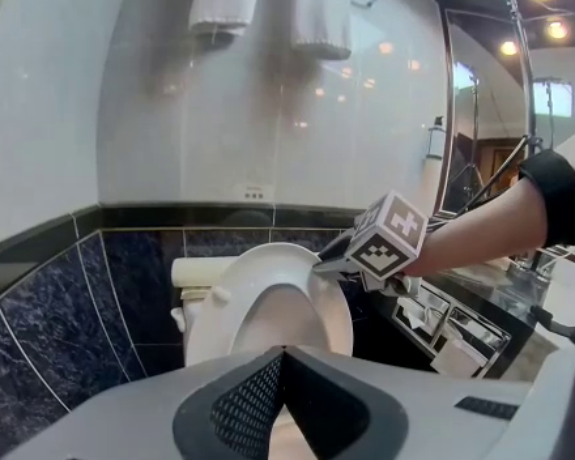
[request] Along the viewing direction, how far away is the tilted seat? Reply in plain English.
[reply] The camera's distance to the tilted seat comes out to 0.333m.
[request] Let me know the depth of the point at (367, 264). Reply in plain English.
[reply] The point at (367, 264) sits 0.244m from the camera.
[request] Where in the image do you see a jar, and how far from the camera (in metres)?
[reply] I can't answer that: there isn't a jar in the photo.
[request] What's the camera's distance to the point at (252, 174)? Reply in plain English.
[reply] In this image, the depth of the point at (252, 174) is roughly 0.495m.
